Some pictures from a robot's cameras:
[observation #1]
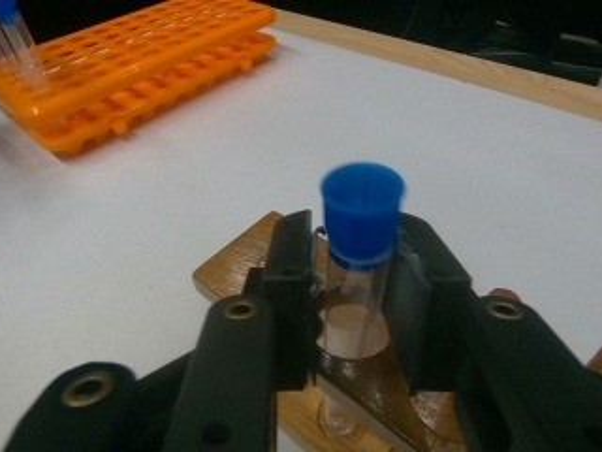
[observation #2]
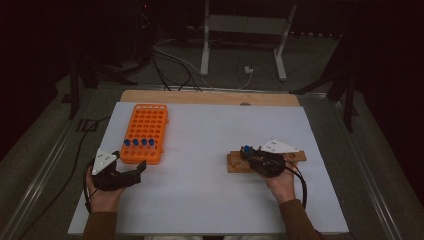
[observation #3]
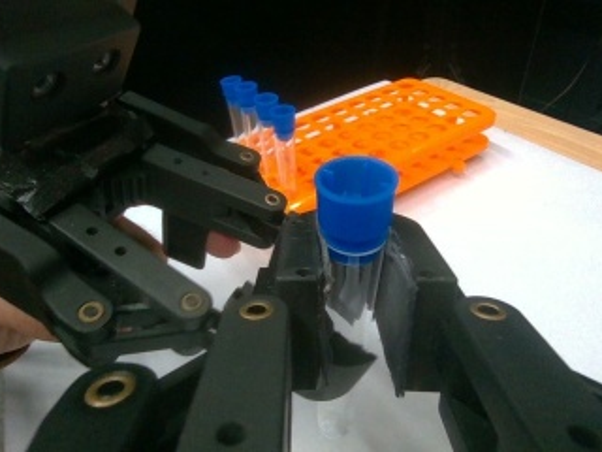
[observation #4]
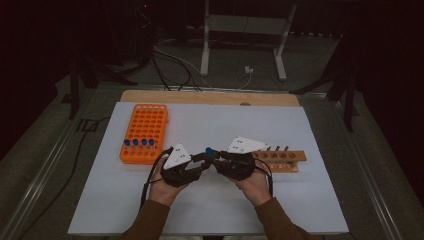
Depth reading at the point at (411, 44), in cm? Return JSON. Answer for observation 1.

{"estimate_cm": 47.0}

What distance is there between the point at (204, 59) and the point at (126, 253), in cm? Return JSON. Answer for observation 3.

{"estimate_cm": 99.4}

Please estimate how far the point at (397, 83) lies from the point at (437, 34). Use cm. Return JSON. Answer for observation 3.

{"estimate_cm": 118.0}

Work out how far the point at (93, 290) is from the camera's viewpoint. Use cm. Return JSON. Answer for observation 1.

{"estimate_cm": 22.7}

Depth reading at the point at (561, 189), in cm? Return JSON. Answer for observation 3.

{"estimate_cm": 35.5}

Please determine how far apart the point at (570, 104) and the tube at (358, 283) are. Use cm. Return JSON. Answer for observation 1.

{"estimate_cm": 37.7}

